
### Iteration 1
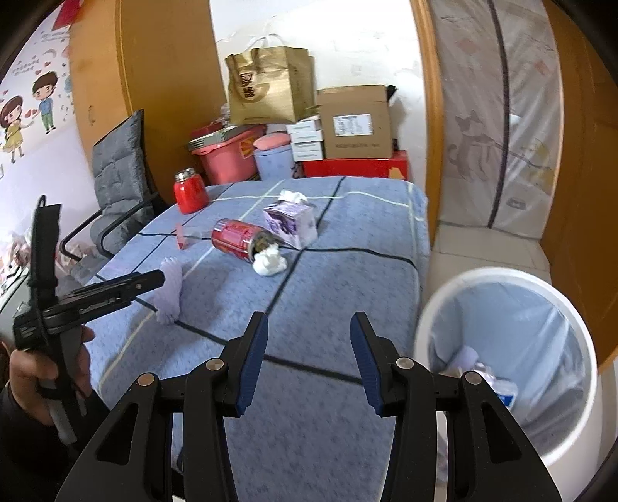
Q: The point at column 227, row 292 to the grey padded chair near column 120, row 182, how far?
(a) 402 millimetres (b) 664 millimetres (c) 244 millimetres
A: b

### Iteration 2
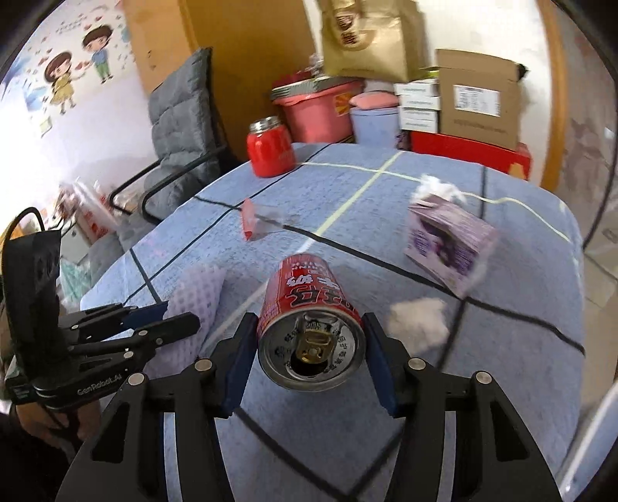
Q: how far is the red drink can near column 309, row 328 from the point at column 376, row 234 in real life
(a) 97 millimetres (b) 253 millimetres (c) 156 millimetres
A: c
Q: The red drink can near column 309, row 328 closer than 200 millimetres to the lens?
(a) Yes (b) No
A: a
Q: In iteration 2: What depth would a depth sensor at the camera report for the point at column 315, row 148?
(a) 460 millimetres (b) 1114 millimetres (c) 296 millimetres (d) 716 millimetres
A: a
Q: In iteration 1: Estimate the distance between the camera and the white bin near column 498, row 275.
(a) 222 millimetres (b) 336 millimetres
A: a
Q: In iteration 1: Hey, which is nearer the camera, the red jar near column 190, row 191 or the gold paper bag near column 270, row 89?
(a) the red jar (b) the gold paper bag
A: a
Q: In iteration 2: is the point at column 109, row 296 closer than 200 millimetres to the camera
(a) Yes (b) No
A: b
